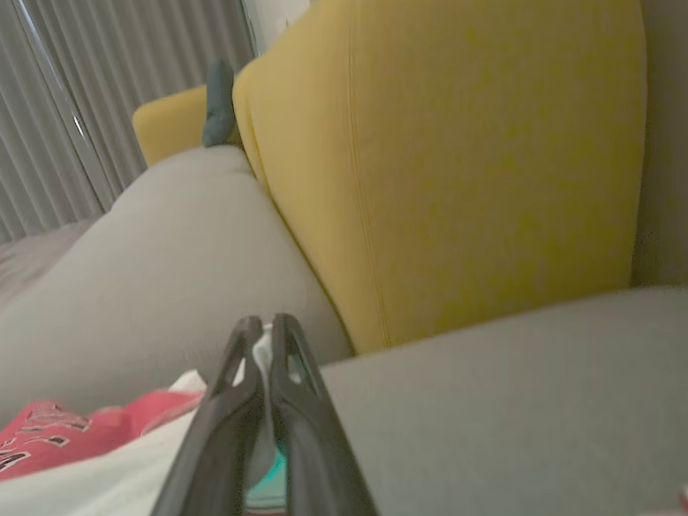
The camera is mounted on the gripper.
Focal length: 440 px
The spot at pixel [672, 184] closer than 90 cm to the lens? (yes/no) yes
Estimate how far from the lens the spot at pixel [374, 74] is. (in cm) around 39.1 cm
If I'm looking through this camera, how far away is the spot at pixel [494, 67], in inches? around 15.8 in
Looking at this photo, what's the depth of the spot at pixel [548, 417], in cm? around 26.5 cm
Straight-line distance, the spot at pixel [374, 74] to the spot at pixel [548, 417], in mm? around 291 mm
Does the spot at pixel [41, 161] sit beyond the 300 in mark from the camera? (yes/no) no
